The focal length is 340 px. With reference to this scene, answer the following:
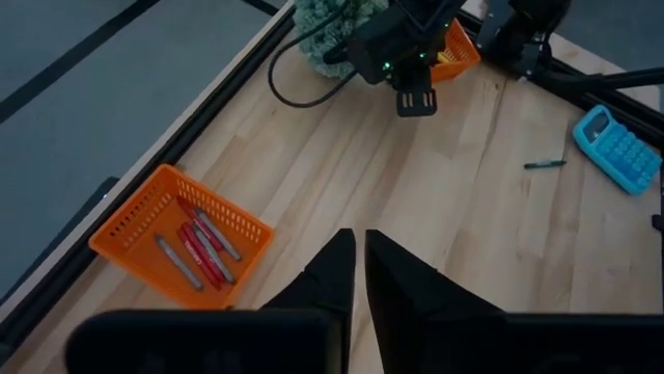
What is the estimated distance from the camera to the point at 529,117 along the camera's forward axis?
62.0 centimetres

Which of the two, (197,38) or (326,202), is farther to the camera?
(197,38)

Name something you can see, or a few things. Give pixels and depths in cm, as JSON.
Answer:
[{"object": "calculator", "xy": [617, 148], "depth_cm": 59.9}]

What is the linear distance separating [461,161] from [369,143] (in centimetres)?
15.4

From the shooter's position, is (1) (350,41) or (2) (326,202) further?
(2) (326,202)

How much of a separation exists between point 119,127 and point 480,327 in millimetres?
1538

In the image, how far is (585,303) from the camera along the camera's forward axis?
0.484 m

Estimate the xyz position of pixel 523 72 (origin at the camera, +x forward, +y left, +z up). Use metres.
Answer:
(0.641, -0.364, 0.227)

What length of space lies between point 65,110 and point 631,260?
1.737 meters

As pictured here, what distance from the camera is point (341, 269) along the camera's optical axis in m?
0.076

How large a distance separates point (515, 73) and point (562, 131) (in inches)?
5.65

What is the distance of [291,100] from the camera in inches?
20.58

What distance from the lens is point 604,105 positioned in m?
0.656

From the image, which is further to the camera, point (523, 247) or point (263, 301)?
point (523, 247)

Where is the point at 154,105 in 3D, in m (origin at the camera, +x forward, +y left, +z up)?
(1.368, 0.737, 0.348)

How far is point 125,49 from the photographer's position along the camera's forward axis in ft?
4.796

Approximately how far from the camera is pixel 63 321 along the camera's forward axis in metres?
0.344

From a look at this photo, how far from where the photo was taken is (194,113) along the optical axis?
1.515 ft
